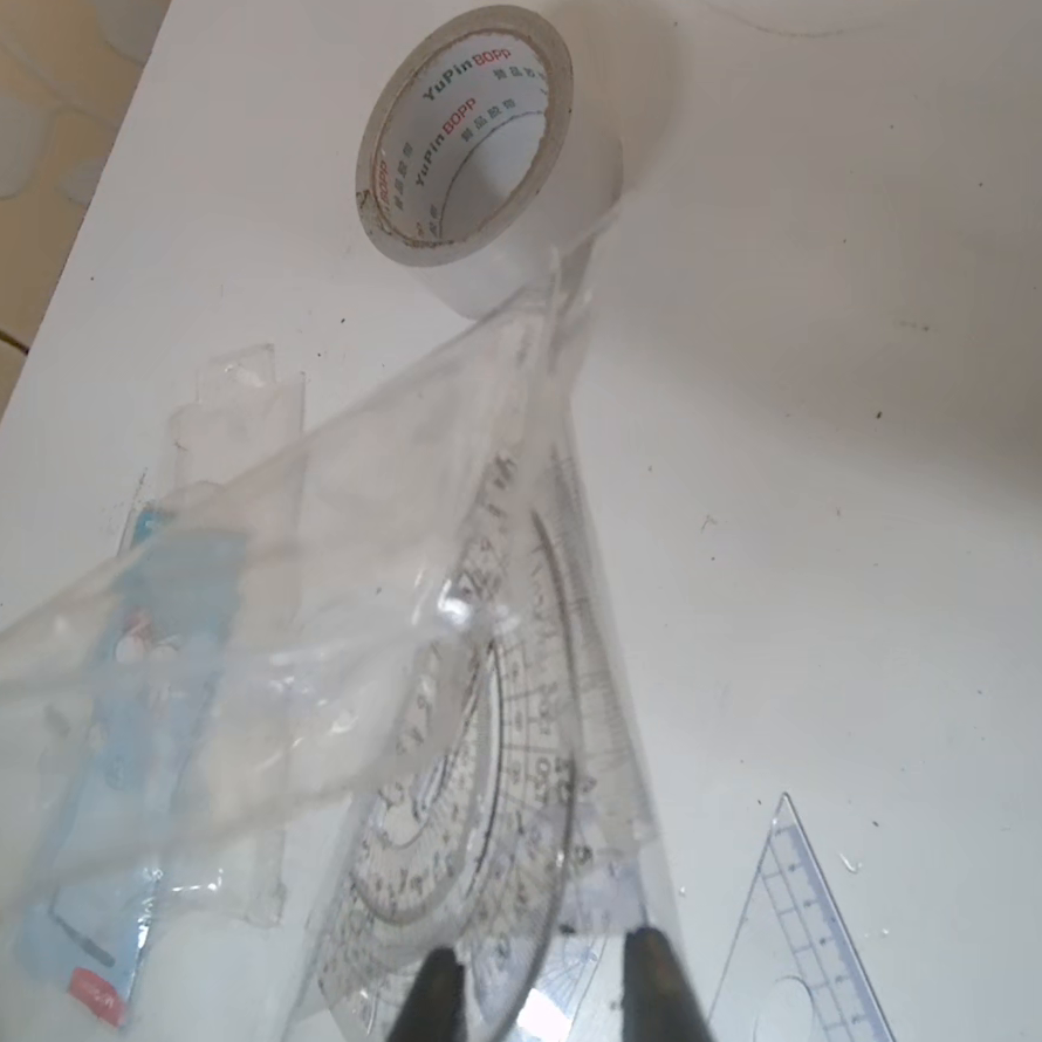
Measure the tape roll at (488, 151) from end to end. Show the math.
True size ≈ 10.0 cm
Edge pixels: (398, 69), (569, 244)
Size in the image = √((569 - 398)² + (244 - 69)²) = 245 px
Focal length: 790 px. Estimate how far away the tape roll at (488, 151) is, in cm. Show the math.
Distance = focal length × true size / size in the image = 790 × 10.0 / 245 = 32.2 cm
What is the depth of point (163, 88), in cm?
47.5
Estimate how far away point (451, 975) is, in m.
0.087
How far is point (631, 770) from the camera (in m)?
0.266
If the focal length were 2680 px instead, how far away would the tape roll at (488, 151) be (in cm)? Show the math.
Distance = focal length × true size / size in the image = 2680 × 10.0 / 245 = 109.4 cm
